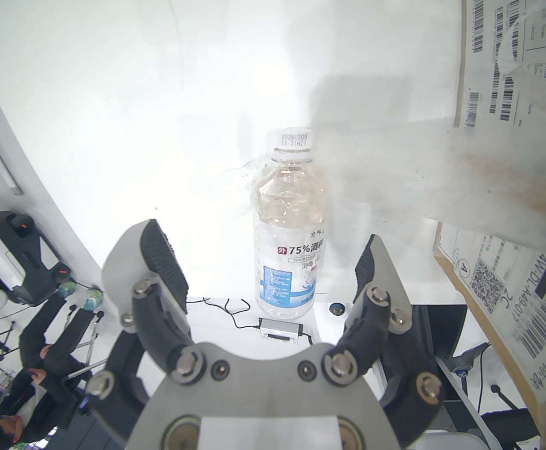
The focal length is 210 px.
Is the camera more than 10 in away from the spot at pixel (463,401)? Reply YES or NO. YES
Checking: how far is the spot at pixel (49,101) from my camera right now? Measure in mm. 202 mm
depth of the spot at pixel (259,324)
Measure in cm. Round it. 128 cm
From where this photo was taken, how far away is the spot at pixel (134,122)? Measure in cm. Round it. 20 cm
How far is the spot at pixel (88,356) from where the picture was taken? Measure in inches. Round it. 63 in
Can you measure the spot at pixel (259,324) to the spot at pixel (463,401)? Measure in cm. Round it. 99 cm
